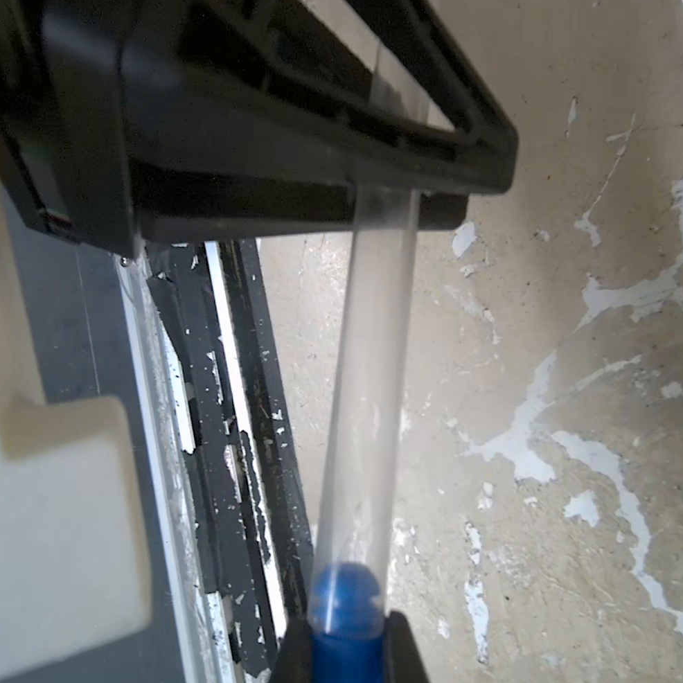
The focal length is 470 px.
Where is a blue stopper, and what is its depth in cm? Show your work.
Location: (344, 597)
Opposite edges: (313, 635), (382, 633)
Span in the image = sqrt((382 - 313)^2 + (635 - 633)^2) = 69 px
Real span ≈ 1.2 cm
Depth = focal length * real span / span in the image = 470 * 1.2 / 69 = 8.2 cm
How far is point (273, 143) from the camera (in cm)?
7.9
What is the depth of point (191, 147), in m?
0.078
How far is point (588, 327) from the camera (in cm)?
22.7
